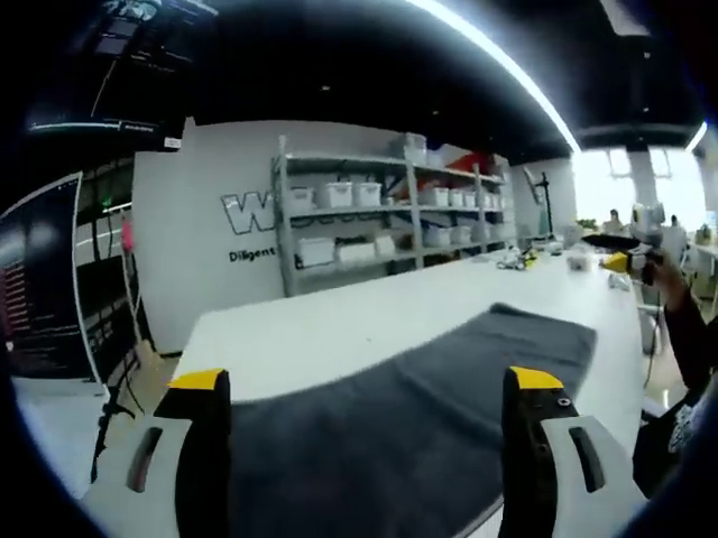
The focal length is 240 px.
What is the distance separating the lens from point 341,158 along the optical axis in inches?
88.93

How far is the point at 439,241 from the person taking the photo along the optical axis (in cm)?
317.0

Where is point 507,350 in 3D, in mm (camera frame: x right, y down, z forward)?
(283, 163, 381)

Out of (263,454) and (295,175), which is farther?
(295,175)

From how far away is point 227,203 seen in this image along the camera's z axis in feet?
7.338

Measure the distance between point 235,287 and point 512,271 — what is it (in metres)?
2.533

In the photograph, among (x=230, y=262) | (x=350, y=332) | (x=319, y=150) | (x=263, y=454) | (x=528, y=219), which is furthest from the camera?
(x=528, y=219)

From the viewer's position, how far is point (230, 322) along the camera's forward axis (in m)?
0.743

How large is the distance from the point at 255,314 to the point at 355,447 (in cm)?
70.8

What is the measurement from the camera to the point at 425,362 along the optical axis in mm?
410

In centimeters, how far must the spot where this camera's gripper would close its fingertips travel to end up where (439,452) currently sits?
20.8

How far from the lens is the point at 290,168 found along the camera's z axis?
90.31 inches

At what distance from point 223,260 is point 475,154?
5014 millimetres

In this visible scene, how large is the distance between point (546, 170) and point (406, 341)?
6327 mm

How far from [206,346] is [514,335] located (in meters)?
0.780

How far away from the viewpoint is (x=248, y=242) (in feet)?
7.895

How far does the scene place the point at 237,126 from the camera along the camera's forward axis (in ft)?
7.078

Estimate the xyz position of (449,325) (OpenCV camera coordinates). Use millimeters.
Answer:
(221, 150, 566)

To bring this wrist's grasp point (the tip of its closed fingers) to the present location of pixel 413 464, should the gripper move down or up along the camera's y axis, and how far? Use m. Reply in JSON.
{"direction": "down", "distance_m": 0.173}

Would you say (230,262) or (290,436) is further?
(230,262)

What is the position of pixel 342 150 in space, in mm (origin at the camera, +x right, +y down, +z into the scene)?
(-268, -1553, 2904)

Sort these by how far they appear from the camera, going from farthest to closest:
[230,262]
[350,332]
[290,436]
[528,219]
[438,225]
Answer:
[528,219]
[438,225]
[230,262]
[350,332]
[290,436]

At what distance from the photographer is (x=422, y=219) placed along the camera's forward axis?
3.708m

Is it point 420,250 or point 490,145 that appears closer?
point 420,250

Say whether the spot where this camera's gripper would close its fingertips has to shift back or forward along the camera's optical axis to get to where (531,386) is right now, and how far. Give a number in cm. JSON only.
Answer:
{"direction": "back", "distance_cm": 5.7}

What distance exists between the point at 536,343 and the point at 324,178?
2.810m

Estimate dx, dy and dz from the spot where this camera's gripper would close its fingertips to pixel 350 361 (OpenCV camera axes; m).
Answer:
(-0.022, 0.143, 0.335)
